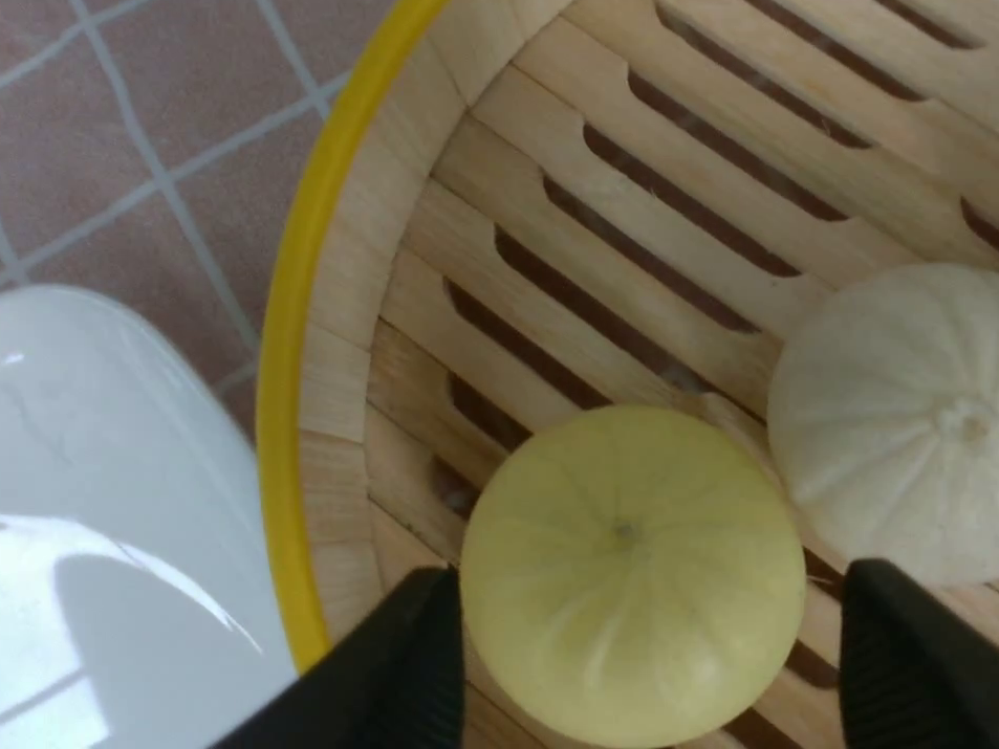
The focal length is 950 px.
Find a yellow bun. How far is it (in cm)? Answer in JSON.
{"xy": [631, 560], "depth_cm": 14.1}
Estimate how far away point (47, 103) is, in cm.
23.1
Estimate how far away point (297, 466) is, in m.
0.15
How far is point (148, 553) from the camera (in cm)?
20.7
